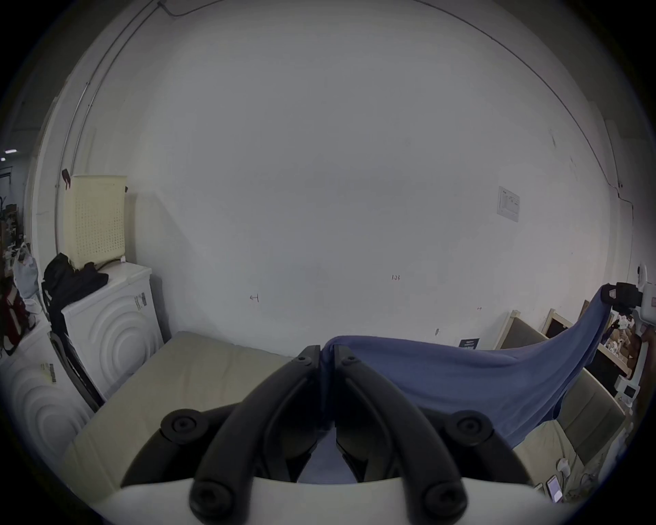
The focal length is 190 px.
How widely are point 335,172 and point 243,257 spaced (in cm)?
55.6

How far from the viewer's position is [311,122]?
0.699 metres

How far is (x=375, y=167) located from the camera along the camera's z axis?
74.4 centimetres

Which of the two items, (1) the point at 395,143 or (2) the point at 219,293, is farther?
(2) the point at 219,293

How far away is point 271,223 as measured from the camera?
805mm

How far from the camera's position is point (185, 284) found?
0.884 meters

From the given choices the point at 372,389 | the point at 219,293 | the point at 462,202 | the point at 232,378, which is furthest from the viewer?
the point at 219,293

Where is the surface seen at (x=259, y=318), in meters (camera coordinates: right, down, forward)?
(-0.344, 0.279, 0.914)

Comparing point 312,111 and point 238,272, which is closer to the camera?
point 312,111

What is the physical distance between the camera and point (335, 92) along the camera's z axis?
0.659 m

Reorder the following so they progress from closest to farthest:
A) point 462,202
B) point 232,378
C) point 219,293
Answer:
point 232,378, point 462,202, point 219,293

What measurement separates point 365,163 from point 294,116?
15.12 inches

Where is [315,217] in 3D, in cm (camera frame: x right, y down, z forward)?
(-5.2, -19.0, 79.7)

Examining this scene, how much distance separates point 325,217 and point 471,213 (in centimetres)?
72.2

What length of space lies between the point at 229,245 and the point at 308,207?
40.7 cm

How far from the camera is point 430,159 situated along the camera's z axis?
724 millimetres

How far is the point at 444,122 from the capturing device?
0.671 meters

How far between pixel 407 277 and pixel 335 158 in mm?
618

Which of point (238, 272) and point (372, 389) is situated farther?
point (238, 272)

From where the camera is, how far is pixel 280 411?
54 millimetres

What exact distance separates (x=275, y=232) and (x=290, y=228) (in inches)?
2.72

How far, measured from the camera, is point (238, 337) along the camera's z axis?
949 millimetres

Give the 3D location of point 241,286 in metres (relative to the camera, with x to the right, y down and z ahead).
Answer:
(-0.422, 0.115, 0.877)
